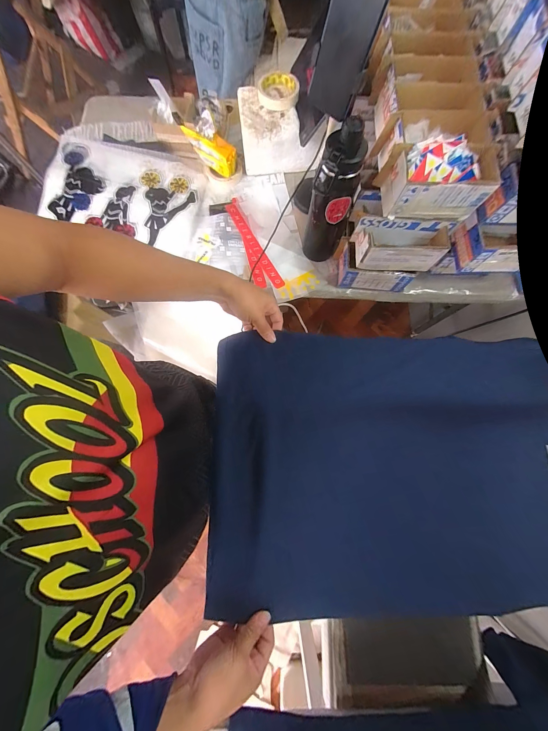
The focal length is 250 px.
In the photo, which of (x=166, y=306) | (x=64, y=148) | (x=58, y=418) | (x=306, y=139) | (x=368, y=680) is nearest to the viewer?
(x=58, y=418)

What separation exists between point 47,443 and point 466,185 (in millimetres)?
617

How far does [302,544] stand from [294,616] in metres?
0.086

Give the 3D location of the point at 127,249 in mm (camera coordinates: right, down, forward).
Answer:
(-186, -147, 321)

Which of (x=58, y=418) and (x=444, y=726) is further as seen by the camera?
(x=444, y=726)

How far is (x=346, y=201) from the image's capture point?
18.29 inches

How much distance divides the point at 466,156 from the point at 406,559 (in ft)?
2.180

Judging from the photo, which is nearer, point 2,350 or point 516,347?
point 2,350

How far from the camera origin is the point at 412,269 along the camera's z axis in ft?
1.757

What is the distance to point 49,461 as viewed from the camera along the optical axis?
0.529 feet

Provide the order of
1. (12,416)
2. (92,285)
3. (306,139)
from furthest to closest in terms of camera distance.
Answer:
(306,139) → (92,285) → (12,416)

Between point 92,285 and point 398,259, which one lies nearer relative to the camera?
point 92,285

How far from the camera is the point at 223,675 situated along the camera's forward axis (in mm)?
306

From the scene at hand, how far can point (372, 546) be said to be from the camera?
1.352ft

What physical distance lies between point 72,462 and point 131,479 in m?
0.076

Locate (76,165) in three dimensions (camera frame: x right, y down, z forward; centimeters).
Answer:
(-51.0, -51.4, 65.2)

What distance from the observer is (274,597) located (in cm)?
37.4

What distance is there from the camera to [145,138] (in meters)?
0.732

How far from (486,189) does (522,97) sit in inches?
6.27

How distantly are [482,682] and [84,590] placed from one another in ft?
2.111

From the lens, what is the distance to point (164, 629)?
111.4 cm

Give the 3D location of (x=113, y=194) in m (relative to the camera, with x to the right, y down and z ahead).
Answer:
(-0.411, -0.439, 0.649)

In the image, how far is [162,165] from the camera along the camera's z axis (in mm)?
690
